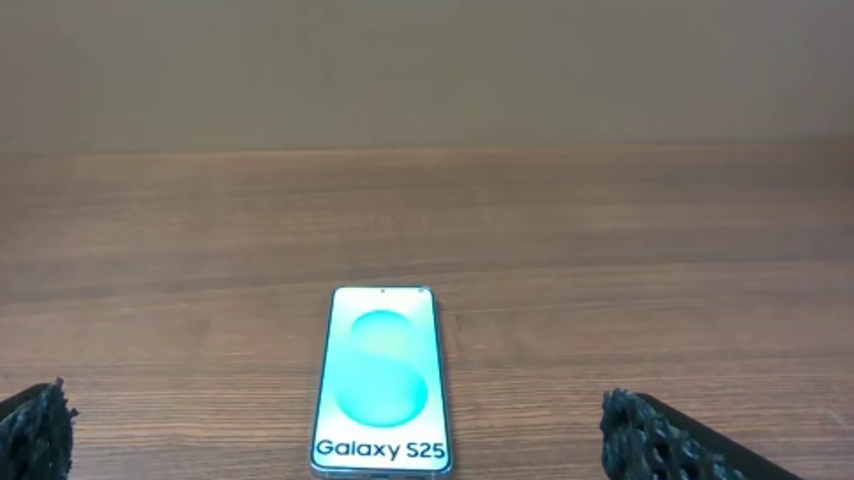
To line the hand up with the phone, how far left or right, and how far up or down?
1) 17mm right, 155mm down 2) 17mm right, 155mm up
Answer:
1
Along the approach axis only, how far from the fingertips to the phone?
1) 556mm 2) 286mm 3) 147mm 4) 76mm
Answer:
3
